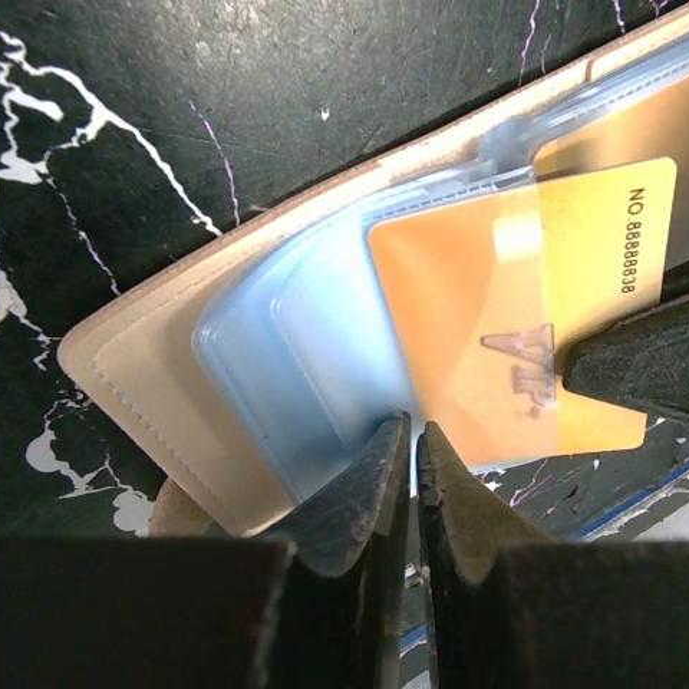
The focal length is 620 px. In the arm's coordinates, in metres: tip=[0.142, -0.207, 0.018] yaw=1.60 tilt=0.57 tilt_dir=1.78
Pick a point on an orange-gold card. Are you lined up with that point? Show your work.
Orange-gold card: at (513, 269)
Going straight down, the gripper lands at: (398, 409)
Gap right in the image ≈ 0.016 m
Gap up in the image ≈ 0.047 m
Image right, in the arm's axes = (cos(yaw), sin(yaw)) = (cos(1.60), sin(1.60)) = (-0.029, 1.000)
Image up, in the arm's axes = (-sin(yaw), cos(yaw)) = (-1.000, -0.029)
Move = gap right × image right + gap up × image up = 0.016 × (-0.029, 1.000) + 0.047 × (-1.000, -0.029) = (-0.047, 0.015) m
Target = tip + move = (0.142, -0.207) + (-0.047, 0.015) = (0.095, -0.192) m
Length of the move = √((-0.047)² + 0.015²) = 0.049 m
Lined up (within 0.02 m)? 0.049 ≥ 0.02, so no
